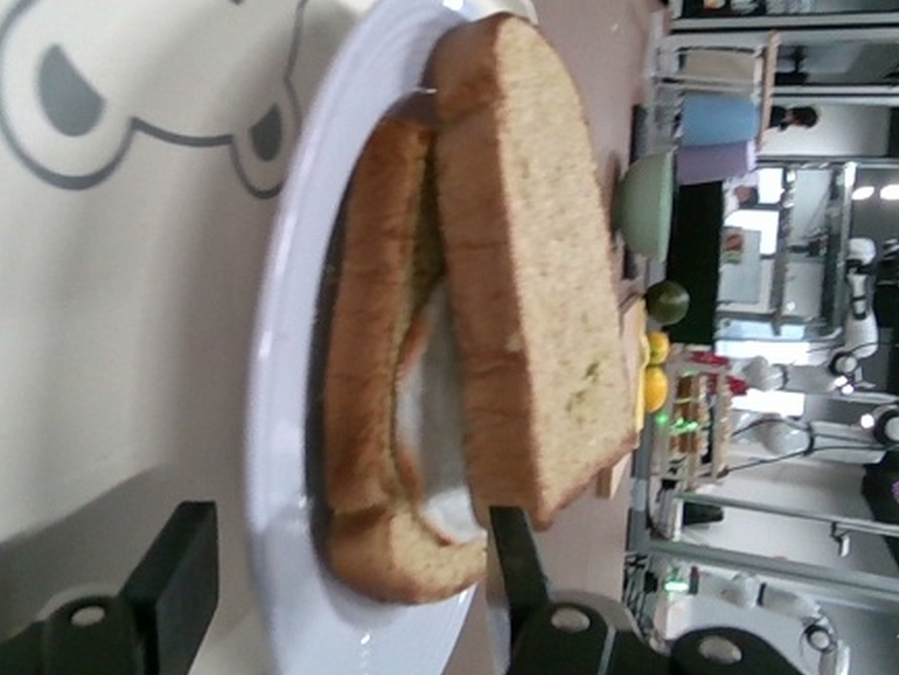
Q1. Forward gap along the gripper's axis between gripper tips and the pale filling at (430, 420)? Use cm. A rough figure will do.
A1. Around 6 cm forward.

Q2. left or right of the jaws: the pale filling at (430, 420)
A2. Right, that's it.

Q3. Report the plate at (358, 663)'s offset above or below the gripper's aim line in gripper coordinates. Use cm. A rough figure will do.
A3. Move the gripper 5 cm down.

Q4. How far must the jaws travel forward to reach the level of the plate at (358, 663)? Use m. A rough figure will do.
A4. That'd be 0.05 m.

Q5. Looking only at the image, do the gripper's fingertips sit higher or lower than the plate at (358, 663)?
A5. The gripper's fingertips are higher in the image.

